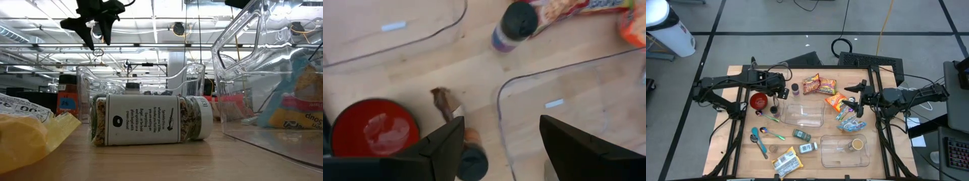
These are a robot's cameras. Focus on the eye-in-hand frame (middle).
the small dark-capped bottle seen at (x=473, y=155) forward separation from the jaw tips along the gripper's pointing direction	67 millimetres
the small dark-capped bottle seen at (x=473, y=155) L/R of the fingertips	Left
